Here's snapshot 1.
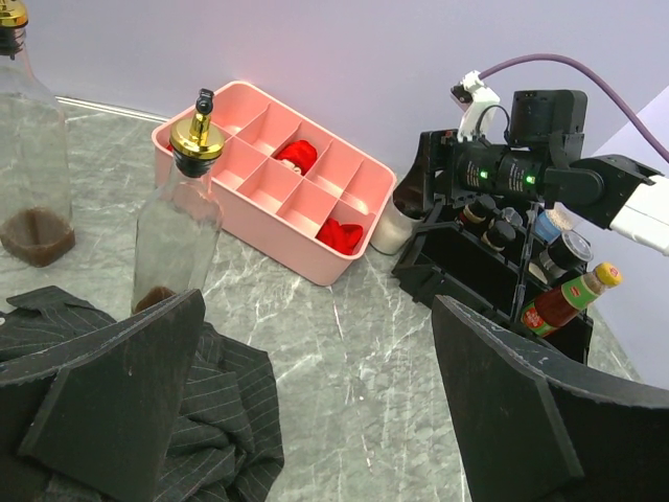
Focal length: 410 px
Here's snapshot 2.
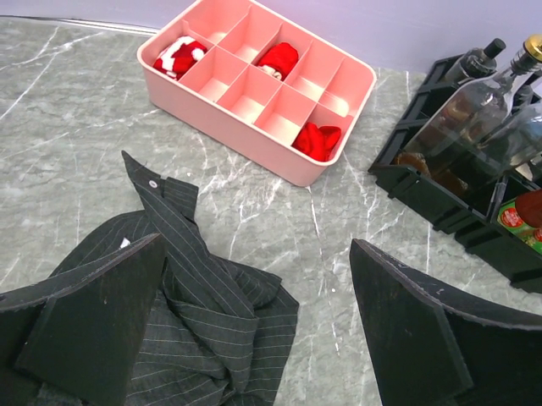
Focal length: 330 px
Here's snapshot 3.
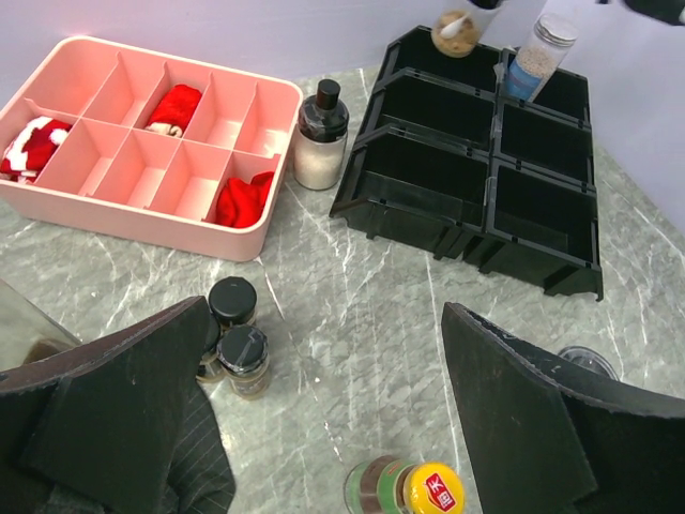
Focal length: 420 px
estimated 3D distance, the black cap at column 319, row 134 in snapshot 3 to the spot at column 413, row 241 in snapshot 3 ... 17.3 cm.
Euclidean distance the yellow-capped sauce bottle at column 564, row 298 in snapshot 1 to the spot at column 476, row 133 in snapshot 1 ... 25.7 cm.
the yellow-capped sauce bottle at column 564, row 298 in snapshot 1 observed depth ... 55.7 cm.
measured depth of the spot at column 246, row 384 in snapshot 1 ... 43.5 cm.
